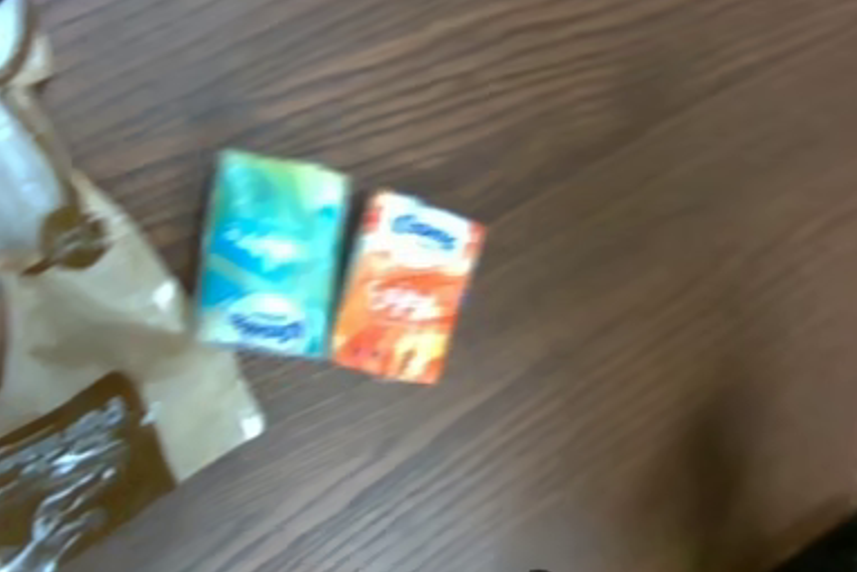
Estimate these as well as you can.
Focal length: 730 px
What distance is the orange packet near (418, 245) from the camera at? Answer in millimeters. 297 millimeters
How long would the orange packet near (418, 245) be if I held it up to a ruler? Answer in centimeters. 7.3 centimeters
